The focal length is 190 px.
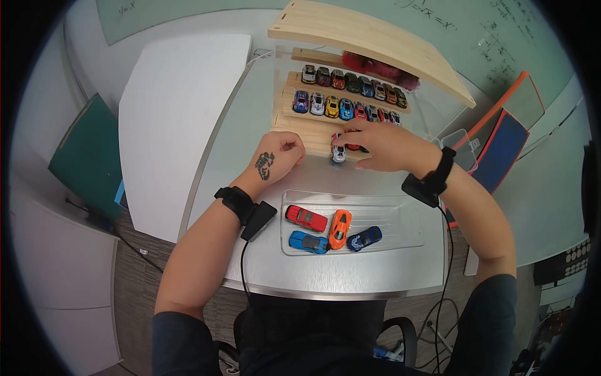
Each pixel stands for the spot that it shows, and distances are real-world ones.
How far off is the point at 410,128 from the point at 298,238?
43.8 cm

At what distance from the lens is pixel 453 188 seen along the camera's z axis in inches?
8.36

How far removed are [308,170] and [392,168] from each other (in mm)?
170

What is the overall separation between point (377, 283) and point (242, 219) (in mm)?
276

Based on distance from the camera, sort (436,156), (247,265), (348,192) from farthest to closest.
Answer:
(348,192) → (247,265) → (436,156)

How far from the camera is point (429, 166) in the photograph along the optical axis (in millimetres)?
224

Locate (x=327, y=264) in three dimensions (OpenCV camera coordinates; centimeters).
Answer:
(4.3, 13.3, 32.2)

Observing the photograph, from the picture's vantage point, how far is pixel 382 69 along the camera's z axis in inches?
13.14

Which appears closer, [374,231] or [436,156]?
[436,156]

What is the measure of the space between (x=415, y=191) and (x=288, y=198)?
224mm

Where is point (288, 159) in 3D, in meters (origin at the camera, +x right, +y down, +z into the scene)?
(-0.023, -0.048, 0.304)

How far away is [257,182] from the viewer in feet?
0.98

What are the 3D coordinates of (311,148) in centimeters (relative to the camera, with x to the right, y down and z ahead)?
(1.7, -8.5, 39.8)

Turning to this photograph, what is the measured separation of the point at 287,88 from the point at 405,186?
0.36 metres

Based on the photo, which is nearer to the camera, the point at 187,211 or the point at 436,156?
the point at 436,156

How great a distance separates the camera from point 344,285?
1.022 feet

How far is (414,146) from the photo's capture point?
0.24 m

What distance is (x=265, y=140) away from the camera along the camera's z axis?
0.31m

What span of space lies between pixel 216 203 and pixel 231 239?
0.06 m

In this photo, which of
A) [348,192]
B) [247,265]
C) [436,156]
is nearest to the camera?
[436,156]

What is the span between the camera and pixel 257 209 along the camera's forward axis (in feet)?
0.99

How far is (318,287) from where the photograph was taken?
12.03 inches
